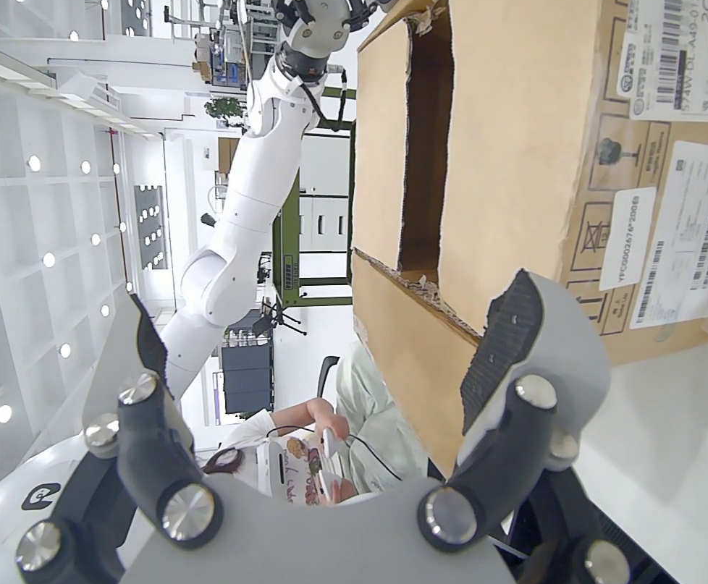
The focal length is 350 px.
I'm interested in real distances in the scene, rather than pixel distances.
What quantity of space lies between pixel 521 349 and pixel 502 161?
0.146 meters

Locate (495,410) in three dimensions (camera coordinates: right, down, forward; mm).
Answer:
(31, 27, 79)

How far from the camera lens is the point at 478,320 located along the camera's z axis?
229 mm

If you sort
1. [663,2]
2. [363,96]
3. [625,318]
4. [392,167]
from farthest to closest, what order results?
[363,96]
[392,167]
[625,318]
[663,2]

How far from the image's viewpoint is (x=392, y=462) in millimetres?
910

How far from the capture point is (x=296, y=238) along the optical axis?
1.024m

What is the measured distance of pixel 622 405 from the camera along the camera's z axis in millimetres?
297

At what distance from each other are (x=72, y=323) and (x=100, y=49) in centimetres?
410.6

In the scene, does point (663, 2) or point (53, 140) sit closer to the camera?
point (663, 2)

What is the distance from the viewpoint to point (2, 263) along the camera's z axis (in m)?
4.003

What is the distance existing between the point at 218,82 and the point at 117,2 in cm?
253.5

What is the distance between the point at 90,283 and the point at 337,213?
18.609 feet

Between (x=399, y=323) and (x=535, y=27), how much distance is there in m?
0.241

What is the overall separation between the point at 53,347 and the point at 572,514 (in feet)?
21.630

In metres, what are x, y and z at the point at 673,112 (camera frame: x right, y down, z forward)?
(0.149, -0.083, 0.152)

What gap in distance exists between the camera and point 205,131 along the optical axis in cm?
573.0

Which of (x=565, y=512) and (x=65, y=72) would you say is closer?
(x=565, y=512)

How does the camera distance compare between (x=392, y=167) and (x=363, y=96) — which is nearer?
(x=392, y=167)

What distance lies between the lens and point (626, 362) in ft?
0.662

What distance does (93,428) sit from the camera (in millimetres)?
72

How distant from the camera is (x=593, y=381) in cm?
7.7

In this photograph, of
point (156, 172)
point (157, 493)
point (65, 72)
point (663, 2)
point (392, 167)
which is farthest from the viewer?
point (156, 172)

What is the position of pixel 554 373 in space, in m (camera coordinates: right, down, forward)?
(0.044, 0.018, 0.078)
